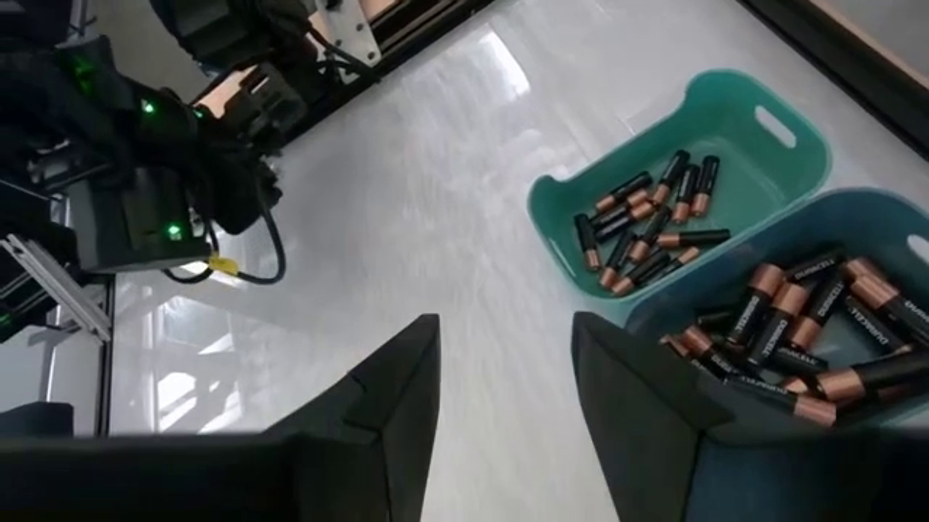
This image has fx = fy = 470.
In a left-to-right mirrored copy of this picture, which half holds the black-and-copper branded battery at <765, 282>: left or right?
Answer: left
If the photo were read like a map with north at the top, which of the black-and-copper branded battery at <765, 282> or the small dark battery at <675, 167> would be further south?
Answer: the black-and-copper branded battery
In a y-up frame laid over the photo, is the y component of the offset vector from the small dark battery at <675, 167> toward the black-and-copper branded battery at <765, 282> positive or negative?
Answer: negative
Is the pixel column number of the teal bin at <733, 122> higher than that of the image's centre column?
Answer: yes
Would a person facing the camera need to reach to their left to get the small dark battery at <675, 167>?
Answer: yes
